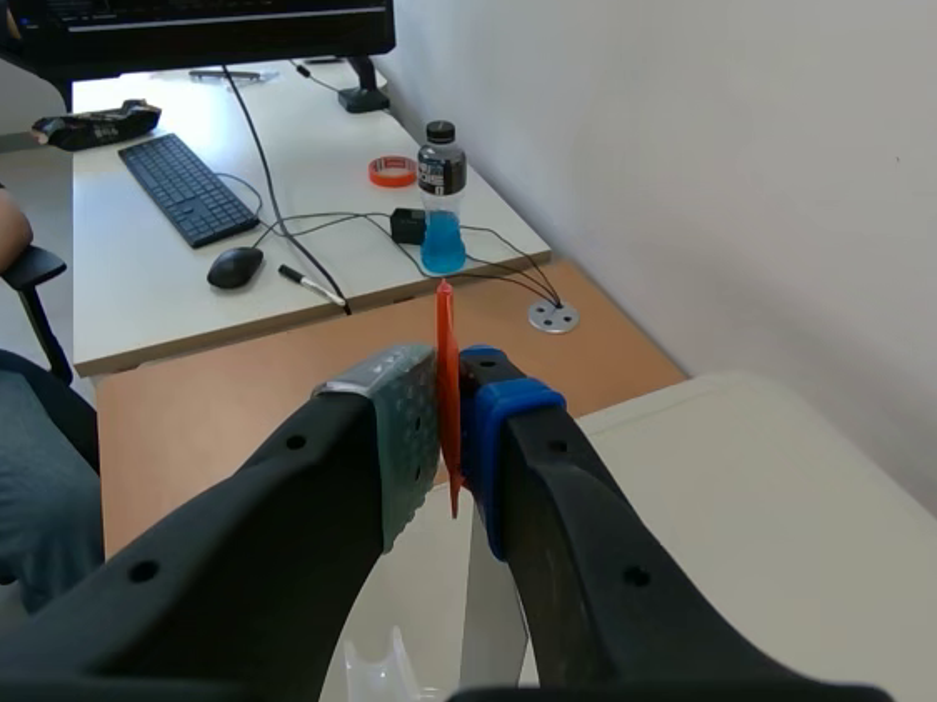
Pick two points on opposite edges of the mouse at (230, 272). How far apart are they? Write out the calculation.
Physical size ≈ 8.3 cm
Opposite edges: (216, 287), (253, 249)
Size in pixels = √((253 − 216)² + (287 − 249)²) = 53 px
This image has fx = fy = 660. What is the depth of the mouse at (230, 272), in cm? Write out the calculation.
Depth = focal length × physical size ÷ size in pixels = 660 × 8.3 ÷ 53 = 103.4 cm
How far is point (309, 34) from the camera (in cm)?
118.8
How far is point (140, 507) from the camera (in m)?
0.690
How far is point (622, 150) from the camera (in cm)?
86.9
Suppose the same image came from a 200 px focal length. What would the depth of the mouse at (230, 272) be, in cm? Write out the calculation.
Depth = focal length × physical size ÷ size in pixels = 200 × 8.3 ÷ 53 = 31.3 cm
